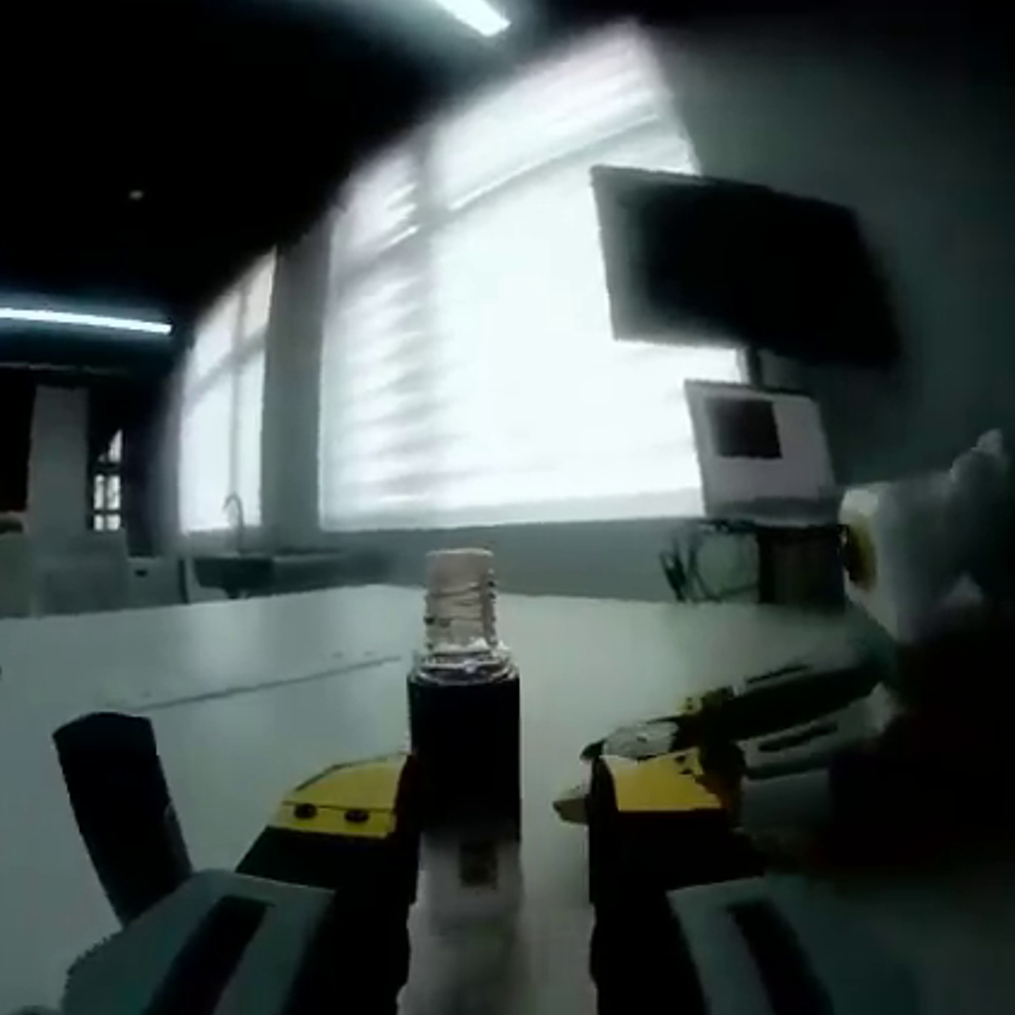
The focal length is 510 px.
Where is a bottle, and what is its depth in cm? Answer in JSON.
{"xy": [460, 689], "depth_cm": 11.8}
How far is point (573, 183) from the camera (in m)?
1.22
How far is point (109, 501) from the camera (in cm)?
380.0
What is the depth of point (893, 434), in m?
0.76
